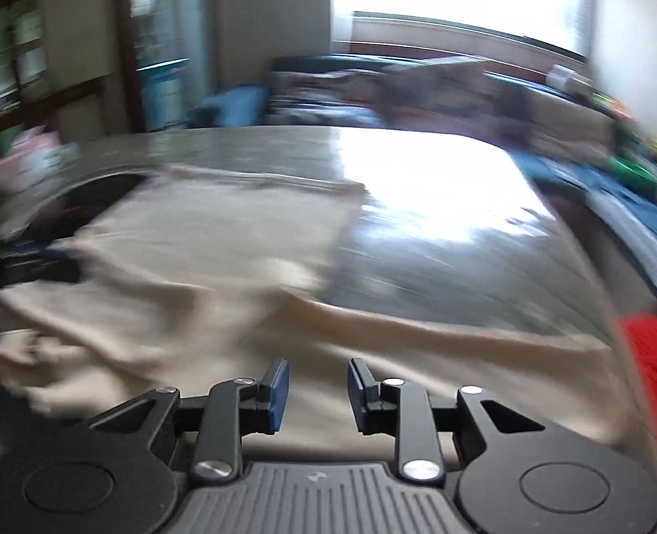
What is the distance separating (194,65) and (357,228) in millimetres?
4788

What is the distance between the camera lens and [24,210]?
41.0 cm

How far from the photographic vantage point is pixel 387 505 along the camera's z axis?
0.048 metres

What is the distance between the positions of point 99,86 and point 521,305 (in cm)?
302.1

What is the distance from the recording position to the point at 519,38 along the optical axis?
2.149 meters

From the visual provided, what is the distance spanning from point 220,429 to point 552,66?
3248 mm

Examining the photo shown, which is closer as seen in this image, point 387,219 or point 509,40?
point 387,219

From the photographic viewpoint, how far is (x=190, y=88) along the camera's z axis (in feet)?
13.251

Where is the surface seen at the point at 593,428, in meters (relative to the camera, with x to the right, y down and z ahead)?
(0.163, 0.095, 0.154)

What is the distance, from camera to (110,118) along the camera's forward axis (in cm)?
228.0

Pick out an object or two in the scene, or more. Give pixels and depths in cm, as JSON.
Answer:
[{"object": "sleeve", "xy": [436, 332], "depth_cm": 22.0}]

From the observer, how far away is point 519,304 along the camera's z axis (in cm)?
25.2

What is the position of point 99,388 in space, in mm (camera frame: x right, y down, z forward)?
(-136, 71, 170)

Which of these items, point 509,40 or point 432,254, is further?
point 509,40

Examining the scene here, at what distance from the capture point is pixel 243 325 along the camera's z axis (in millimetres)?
215

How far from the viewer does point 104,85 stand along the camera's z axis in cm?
211.4

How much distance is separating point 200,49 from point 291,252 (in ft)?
15.831
